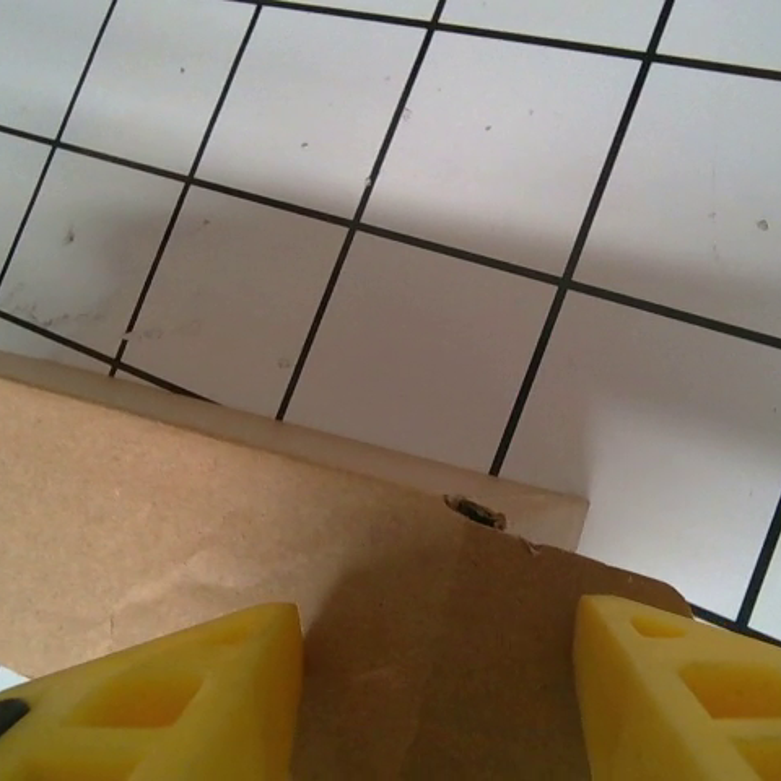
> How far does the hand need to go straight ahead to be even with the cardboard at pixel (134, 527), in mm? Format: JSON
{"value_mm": 25}
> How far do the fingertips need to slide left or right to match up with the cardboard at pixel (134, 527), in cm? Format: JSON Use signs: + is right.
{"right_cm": -5.4}
